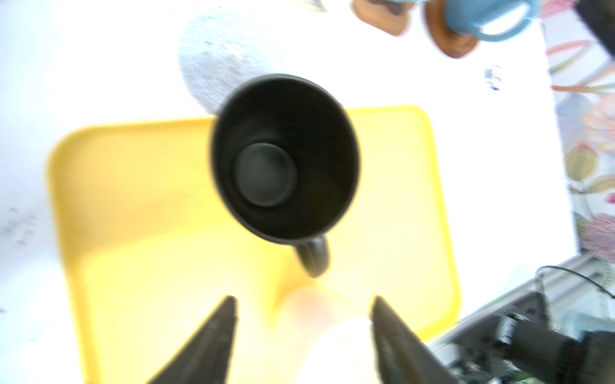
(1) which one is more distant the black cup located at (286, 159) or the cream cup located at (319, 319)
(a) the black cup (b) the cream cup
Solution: (a) the black cup
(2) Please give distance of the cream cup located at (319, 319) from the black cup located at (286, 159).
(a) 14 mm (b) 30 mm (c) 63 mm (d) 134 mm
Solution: (d) 134 mm
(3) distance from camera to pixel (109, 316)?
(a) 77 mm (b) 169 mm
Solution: (b) 169 mm
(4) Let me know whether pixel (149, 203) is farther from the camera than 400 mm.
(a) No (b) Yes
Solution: (a) No
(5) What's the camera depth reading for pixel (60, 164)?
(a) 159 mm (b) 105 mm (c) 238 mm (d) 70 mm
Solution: (a) 159 mm
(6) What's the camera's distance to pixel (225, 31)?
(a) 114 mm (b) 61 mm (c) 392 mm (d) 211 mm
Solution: (d) 211 mm
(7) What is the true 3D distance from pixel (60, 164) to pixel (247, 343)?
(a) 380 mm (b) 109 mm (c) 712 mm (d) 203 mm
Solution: (d) 203 mm
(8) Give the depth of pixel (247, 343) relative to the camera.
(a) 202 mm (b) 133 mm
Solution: (a) 202 mm
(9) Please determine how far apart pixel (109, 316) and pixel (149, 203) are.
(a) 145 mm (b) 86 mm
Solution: (b) 86 mm
